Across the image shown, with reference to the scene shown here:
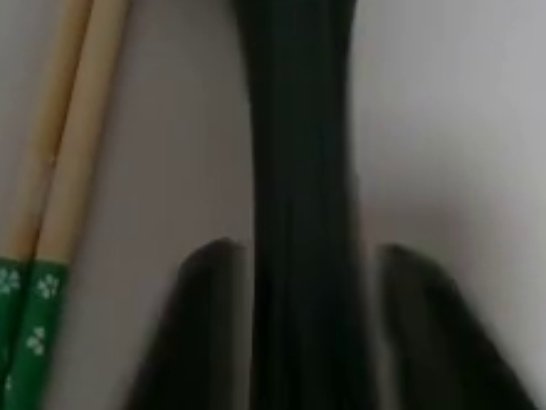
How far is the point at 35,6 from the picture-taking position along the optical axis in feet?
0.565

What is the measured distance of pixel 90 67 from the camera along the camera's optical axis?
0.534 feet

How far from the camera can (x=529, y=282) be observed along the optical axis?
0.541 ft

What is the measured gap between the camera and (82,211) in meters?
0.162

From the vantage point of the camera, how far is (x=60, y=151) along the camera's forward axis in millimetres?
162

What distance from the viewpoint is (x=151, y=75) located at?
0.168 metres

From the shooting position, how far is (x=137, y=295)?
6.44 inches

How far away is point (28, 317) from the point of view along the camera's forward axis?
0.154m

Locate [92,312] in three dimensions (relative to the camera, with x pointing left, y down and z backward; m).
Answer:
(0.037, 0.022, -0.162)

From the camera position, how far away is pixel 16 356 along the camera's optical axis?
0.500 ft

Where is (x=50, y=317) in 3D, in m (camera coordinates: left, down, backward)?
(0.044, 0.022, -0.155)

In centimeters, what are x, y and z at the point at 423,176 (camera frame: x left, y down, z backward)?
(-3.1, -0.5, -16.7)

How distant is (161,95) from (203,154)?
15 mm
